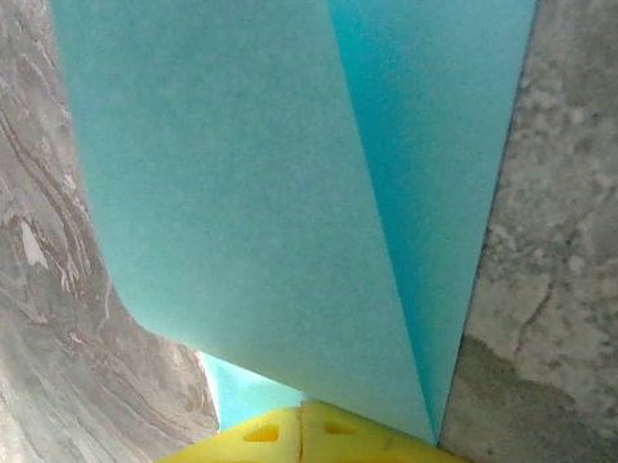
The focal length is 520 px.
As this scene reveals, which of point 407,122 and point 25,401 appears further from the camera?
point 25,401

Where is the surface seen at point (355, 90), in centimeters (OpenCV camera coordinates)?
(0.6, -1.8, 6.7)

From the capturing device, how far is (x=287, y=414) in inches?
3.38

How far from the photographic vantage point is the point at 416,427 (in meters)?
0.076

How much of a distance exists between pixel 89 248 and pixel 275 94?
0.102m

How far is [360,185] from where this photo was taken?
0.224ft

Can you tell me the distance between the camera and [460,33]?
0.182 ft

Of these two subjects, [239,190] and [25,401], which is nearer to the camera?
[239,190]

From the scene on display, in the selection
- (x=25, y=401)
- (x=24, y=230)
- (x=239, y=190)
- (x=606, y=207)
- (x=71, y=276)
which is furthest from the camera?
(x=25, y=401)

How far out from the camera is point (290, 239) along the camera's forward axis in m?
0.073

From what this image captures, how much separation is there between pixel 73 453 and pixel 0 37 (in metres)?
0.178

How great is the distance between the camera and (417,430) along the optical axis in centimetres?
7.6

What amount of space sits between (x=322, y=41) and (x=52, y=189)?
0.121 m

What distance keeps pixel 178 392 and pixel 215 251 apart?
0.068 metres

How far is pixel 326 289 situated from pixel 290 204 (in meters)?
0.013

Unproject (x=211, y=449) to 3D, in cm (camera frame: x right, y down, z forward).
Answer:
(-1.4, 3.1, 7.4)

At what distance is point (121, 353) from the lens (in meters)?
0.153

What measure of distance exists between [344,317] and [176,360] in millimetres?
68

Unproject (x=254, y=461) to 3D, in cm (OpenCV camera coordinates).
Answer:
(-0.7, 3.2, 7.1)

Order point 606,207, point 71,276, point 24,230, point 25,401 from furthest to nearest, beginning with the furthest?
point 25,401 → point 24,230 → point 71,276 → point 606,207

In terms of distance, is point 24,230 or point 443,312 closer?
point 443,312

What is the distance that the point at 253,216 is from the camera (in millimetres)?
73

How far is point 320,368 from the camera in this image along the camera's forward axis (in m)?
0.081
